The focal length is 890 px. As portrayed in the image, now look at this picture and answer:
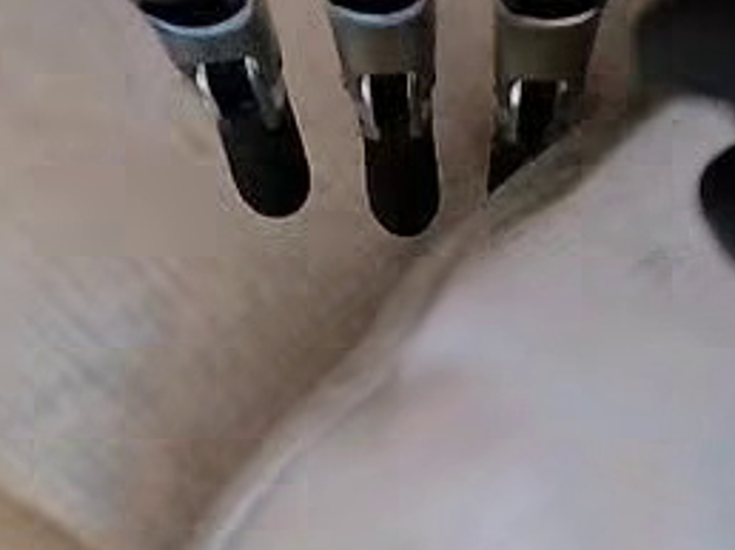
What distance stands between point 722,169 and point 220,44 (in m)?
0.081

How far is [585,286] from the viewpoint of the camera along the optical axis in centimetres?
13.7

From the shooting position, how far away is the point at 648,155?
0.140m

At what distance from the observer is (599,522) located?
12.0 cm

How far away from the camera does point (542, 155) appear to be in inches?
6.10

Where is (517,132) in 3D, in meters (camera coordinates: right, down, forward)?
(0.026, -0.023, 0.157)

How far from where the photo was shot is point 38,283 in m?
0.232

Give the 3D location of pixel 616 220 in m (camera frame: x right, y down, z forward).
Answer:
(0.038, -0.008, 0.139)

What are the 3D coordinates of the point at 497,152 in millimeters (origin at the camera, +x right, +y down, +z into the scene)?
(24, -22, 168)

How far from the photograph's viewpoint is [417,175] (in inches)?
6.55

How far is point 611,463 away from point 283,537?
0.184ft

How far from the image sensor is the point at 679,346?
126 mm

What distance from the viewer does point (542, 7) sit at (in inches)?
5.09

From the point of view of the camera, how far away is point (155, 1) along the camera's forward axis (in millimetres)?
121
